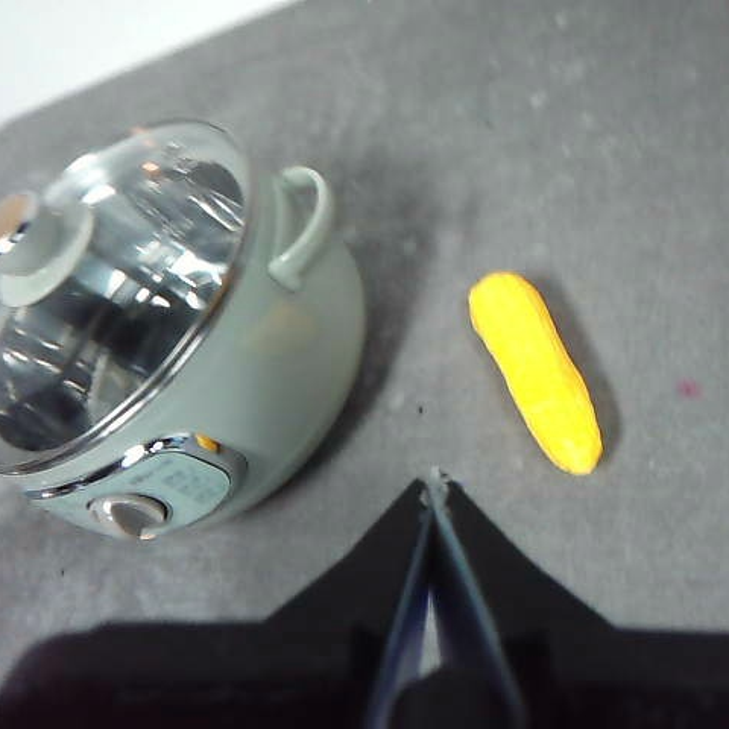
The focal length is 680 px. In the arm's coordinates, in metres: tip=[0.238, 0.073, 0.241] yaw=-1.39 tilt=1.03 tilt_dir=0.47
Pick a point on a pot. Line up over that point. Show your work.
Pot: at (299, 342)
Where the gripper would land: (657, 684)
Gap right in the picture: about -0.155 m
Gap up in the picture: about 0.176 m
Picture right, in the arm's axes = (cos(yaw), sin(yaw)) = (cos(-1.39), sin(-1.39)) = (0.180, -0.984)
Picture up, in the arm's axes = (-sin(yaw), cos(yaw)) = (0.984, 0.180)
Move = gap right * picture right + gap up * picture up = -0.155 * (0.180, -0.984) + 0.176 * (0.984, 0.180) = (0.145, 0.184) m
Goal = tip + move = (0.238, 0.073) + (0.145, 0.184) = (0.383, 0.257) m
Distance to move = sqrt(0.145^2 + 0.184^2) = 0.234 m
Already lined up (within 0.02 m)? 0.234 >= 0.02, so no
